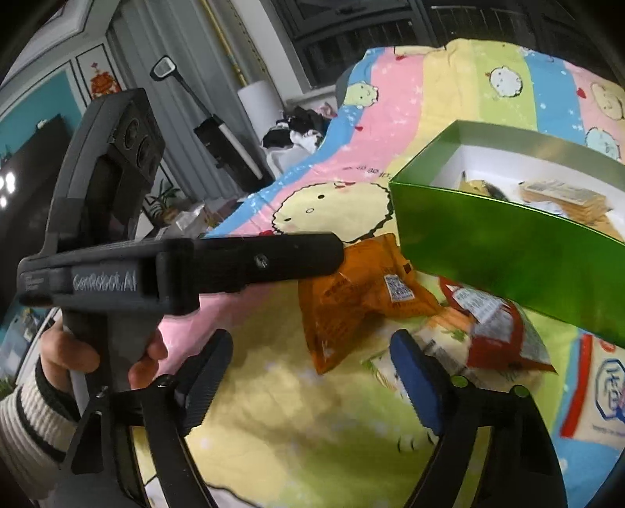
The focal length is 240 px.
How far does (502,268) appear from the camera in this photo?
4.36 inches

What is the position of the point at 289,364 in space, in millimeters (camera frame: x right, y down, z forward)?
(-14, 66, 153)

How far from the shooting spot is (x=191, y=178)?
180.8 centimetres

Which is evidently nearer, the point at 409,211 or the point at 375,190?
the point at 409,211

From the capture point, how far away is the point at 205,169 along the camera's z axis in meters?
1.637

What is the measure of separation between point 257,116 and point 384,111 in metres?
0.692

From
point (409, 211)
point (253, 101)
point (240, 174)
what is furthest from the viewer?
point (240, 174)

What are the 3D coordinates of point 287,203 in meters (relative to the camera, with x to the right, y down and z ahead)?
(-0.030, -0.083, 0.307)

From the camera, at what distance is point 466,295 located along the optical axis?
0.111 metres

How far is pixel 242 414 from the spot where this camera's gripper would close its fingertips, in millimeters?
75

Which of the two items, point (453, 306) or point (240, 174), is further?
point (240, 174)

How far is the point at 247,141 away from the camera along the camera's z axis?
4.047 ft

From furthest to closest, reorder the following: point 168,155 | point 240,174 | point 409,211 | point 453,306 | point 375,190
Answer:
point 168,155
point 240,174
point 375,190
point 409,211
point 453,306

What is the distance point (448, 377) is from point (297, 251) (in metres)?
0.071

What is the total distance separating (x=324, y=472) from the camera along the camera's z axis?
0.302ft

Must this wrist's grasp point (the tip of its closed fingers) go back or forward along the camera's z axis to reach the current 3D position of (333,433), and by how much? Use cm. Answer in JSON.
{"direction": "back", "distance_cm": 2.0}

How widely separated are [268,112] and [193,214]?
537mm

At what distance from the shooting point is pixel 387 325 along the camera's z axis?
0.151m

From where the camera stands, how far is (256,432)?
4.73 inches

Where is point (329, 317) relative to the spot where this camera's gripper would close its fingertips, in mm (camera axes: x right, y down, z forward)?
(10, -7, 8)

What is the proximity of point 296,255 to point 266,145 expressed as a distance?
57.3 centimetres

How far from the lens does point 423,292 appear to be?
124 millimetres

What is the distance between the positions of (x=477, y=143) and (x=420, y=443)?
304 millimetres

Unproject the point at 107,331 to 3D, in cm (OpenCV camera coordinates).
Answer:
(-9.0, 2.9, 7.6)

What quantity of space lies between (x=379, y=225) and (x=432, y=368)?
0.174 metres

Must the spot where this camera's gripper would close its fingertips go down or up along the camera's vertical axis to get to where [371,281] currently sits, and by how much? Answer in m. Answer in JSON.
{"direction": "up", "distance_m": 0.029}

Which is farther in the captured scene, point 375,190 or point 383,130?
point 383,130
